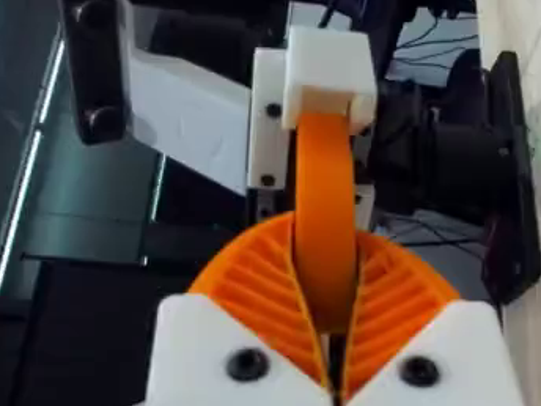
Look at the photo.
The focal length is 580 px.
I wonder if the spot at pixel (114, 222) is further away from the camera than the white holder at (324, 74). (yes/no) Yes.
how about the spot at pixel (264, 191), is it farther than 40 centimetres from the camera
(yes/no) No.
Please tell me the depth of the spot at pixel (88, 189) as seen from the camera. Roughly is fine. About 322 centimetres from the camera.
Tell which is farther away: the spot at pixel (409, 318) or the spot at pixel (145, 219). the spot at pixel (145, 219)
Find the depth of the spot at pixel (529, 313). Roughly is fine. The spot at pixel (529, 313) sits about 38 centimetres away.
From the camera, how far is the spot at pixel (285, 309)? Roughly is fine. Somewhere near 14 centimetres.
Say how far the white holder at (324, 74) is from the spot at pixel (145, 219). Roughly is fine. About 307 centimetres apart.
